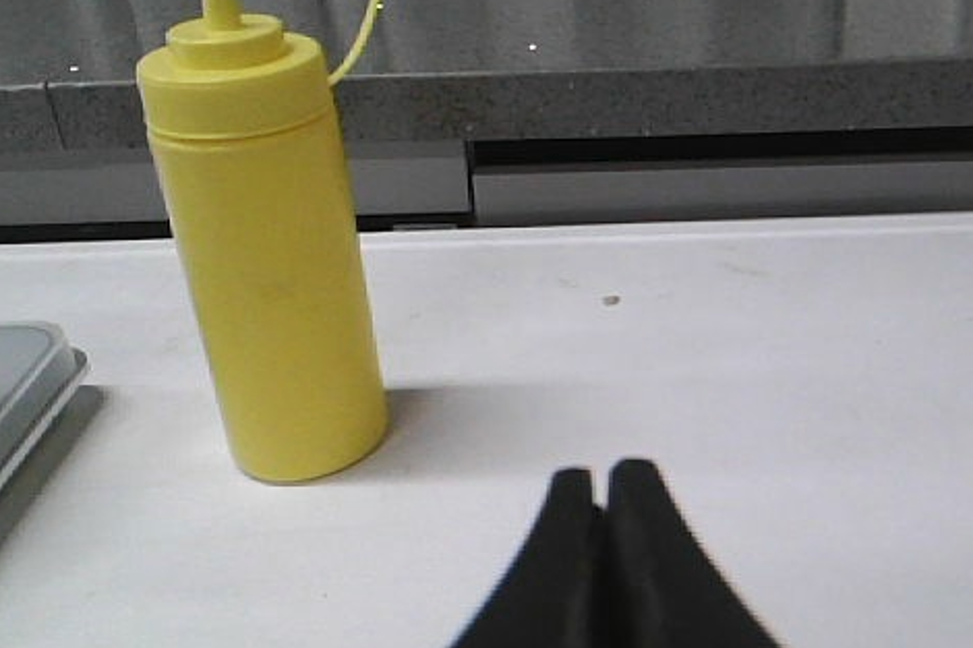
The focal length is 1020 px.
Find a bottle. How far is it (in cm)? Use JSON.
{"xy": [239, 92], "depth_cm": 32.5}
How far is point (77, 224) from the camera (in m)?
0.62
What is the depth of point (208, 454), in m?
0.42
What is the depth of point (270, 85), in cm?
33.0
